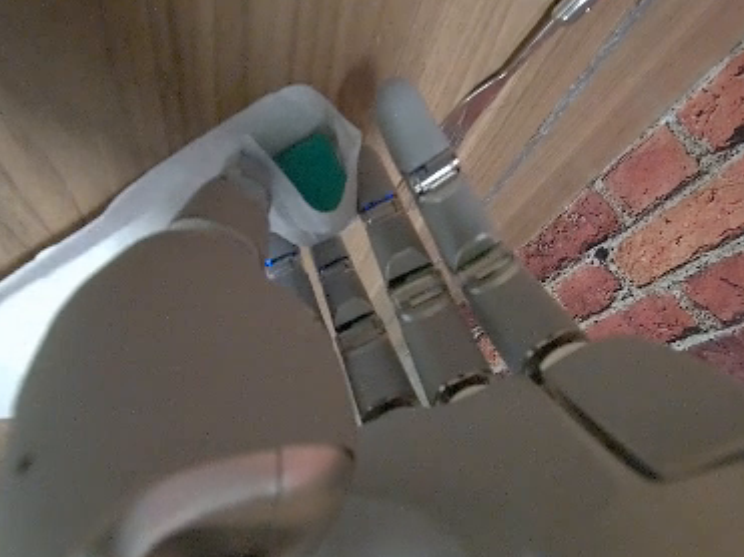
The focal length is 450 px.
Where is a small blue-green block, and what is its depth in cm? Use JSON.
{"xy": [311, 169], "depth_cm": 13.1}
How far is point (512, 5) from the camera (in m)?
0.158
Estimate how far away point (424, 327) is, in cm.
11.0
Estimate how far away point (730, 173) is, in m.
0.425
